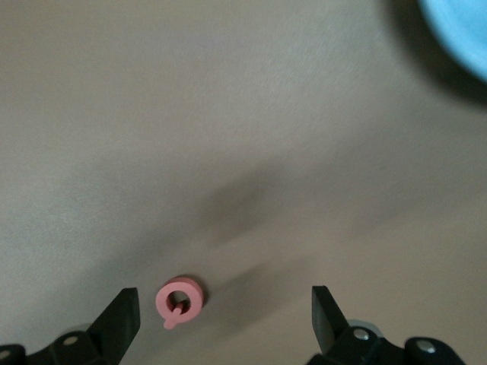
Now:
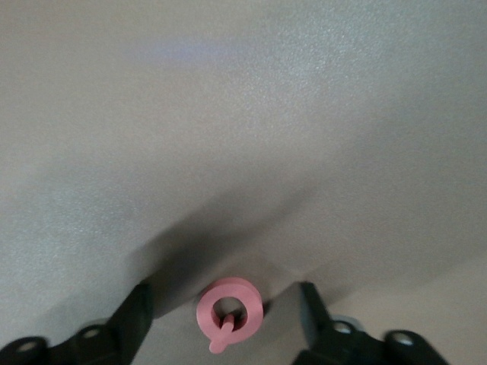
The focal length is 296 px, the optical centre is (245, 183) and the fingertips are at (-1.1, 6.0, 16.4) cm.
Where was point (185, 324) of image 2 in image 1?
[148, 307]
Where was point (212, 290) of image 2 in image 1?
[168, 285]
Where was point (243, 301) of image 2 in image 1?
[189, 294]
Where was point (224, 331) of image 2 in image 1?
[175, 313]
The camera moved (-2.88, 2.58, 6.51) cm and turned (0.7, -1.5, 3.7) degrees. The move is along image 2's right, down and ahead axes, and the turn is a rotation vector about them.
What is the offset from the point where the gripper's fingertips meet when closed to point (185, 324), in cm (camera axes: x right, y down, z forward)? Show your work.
In image 1: (148, 307)
Lens distortion: small
Corrected for the turn = (148, 307) rotated by (-0.7, 1.5, -3.7) degrees = (164, 316)
Disparity in x = 164 − 185 = -21 px
Pixels from centre = 164 − 245 = -81 px
Depth = (focal length × move right − pixels from centre × move ahead) / disparity = (296 × (-2.88) − (-81) × 6.51) / (-21) = (-852.48 − (-527.31)) / (-21) = -325.17 / (-21) = 15.5 cm
Right of the camera = (x − centre x) × depth / focal length = (185 − 245) × 15.5 / 296 = -3.1 cm
Down from the camera = (y − centre y) × depth / focal length = (324 − 183) × 15.5 / 296 = 7.4 cm
From the fingertips = (right, down, depth) − fingertips = (-3.1, 7.4, 15.5) − (-1.1, 6.0, 16.4) = (-2.0, 1.4, -0.9) cm
Would closing now pinch that exact spot? maybe
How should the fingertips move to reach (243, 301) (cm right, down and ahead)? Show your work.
In image 1: (189, 294)
Lens distortion: small
Corrected for the turn = (189, 294) rotated by (-0.7, 1.5, -3.7) degrees = (204, 301)
Disparity in x = 204 − 243 = -39 px
Pixels from centre = 204 − 245 = -41 px
Depth = (focal length × move right − pixels from centre × move ahead) / disparity = (296 × (-2.88) − (-41) × 6.51) / (-39) = (-852.48 − (-266.91)) / (-39) = -585.57 / (-39) = 15.0 cm
Right of the camera = (x − centre x) × depth / focal length = (243 − 245) × 15.0 / 296 = -0.1 cm
Down from the camera = (y − centre y) × depth / focal length = (301 − 183) × 15.0 / 296 = 6.0 cm
From the fingertips = (right, down, depth) − fingertips = (-0.1, 6.0, 15.0) − (-1.1, 6.0, 16.4) = (1.0, 0.0, -1.4) cm
Would closing now pinch that exact spot? yes
